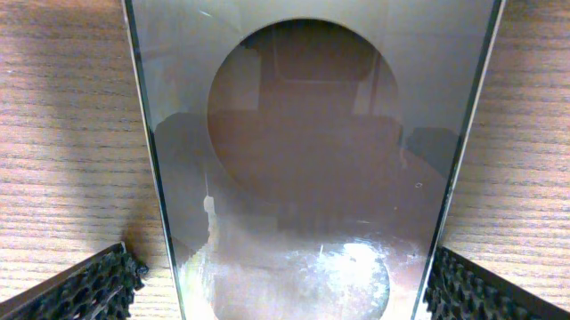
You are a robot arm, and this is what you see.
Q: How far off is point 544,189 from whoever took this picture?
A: about 3.3 in
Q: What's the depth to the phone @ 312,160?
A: about 3.1 in
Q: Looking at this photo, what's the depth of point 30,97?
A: about 3.0 in
